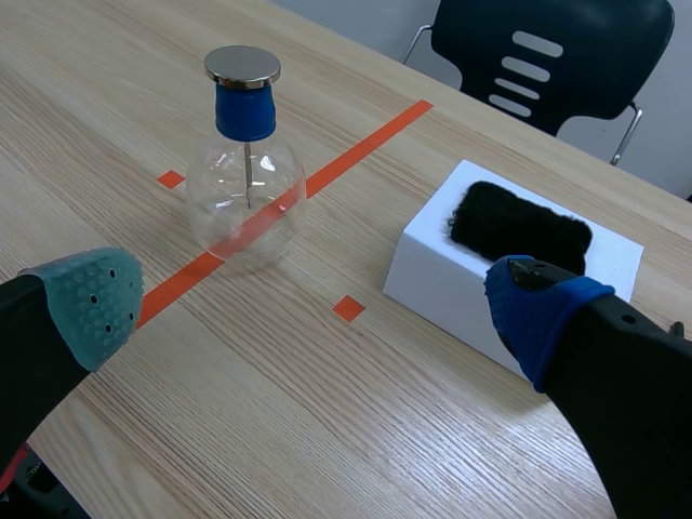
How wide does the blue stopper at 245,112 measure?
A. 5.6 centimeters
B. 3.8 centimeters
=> B.
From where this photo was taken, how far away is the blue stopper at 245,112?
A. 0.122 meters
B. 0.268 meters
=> B.
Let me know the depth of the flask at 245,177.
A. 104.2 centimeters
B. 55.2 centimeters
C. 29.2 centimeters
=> C.
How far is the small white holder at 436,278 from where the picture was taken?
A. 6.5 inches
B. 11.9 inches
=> B.
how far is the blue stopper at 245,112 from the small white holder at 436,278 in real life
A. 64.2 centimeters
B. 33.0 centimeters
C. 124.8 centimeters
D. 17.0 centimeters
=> D.
